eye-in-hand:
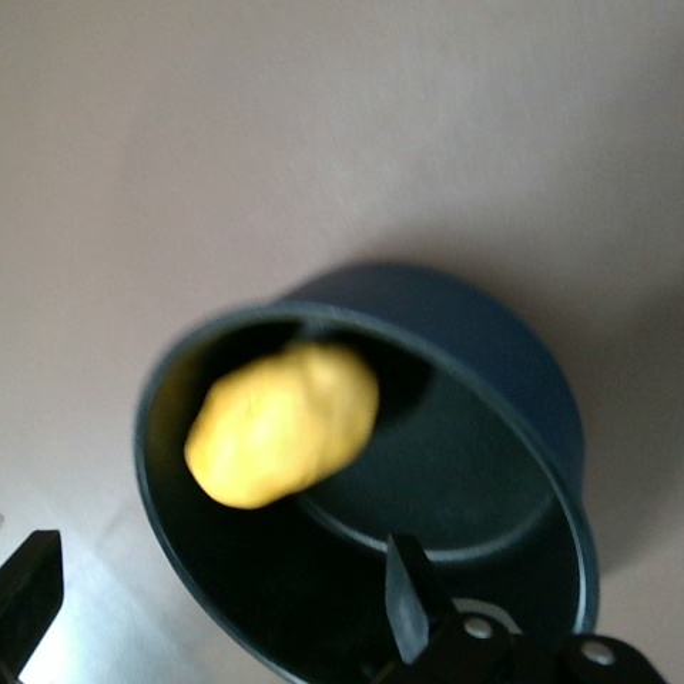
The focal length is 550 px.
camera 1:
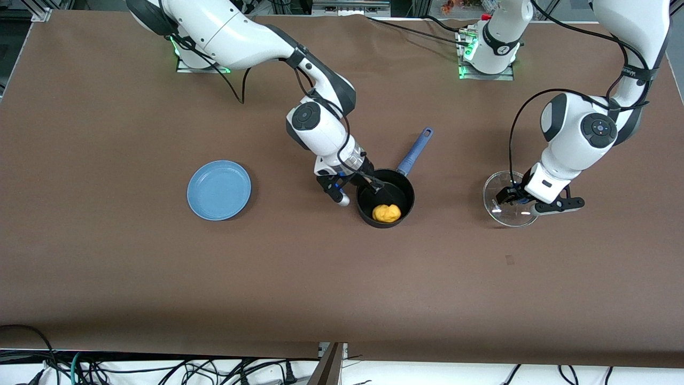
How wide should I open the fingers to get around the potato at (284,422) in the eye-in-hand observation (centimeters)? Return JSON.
{"answer_cm": 5.6}
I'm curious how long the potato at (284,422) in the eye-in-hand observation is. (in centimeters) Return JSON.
{"answer_cm": 8.6}
